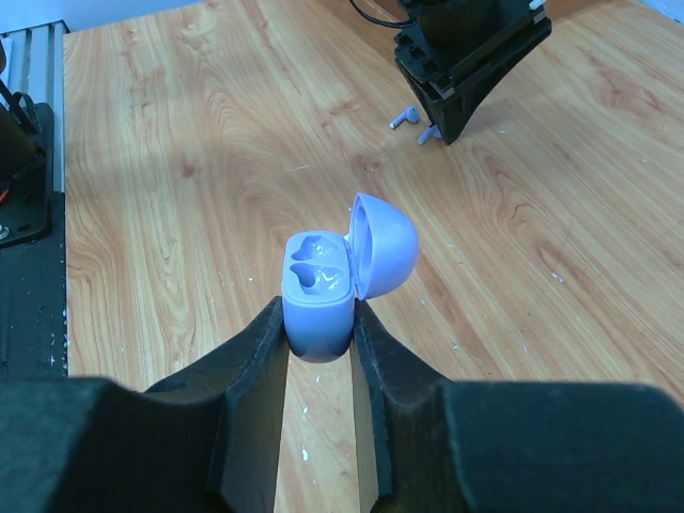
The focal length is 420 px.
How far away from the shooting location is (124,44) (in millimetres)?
540

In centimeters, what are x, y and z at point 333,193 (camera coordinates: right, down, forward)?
(-0.4, -5.3, 36.7)

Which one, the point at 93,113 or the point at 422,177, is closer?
the point at 422,177

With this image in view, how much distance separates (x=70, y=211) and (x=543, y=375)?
0.409 m

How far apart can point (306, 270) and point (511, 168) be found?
311 mm

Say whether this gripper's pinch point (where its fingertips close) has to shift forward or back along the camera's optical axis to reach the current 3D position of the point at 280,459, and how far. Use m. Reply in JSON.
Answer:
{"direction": "forward", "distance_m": 0.099}

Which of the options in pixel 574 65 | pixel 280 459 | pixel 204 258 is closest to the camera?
pixel 280 459

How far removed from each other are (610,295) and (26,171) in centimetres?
50.9

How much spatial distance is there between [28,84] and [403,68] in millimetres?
458

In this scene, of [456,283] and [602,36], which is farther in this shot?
[602,36]

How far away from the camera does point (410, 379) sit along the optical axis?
0.080 m

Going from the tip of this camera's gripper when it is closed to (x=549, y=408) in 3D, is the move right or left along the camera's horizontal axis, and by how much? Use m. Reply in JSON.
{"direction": "right", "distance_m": 0.023}

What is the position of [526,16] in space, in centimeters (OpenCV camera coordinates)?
(13.1, -16.6, 28.8)

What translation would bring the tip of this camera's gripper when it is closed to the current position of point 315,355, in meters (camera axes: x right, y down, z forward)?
(0.000, 0.009, -0.031)

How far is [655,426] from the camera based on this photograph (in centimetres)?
3.2

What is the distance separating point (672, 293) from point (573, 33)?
1.161ft

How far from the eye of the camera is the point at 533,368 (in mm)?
270

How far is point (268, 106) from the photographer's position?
0.444 meters

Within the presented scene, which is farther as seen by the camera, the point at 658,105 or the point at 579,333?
the point at 658,105

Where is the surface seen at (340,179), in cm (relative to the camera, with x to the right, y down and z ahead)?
(0.1, -6.8, 37.7)

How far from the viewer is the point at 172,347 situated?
0.293m

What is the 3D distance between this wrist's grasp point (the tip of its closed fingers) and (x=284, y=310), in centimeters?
3.4

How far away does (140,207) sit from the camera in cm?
37.2

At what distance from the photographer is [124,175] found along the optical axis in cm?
39.7

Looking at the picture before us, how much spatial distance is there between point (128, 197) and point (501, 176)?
13.32 inches

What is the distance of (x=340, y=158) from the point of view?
392 millimetres

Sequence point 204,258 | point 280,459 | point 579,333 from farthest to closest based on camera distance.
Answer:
1. point 204,258
2. point 579,333
3. point 280,459
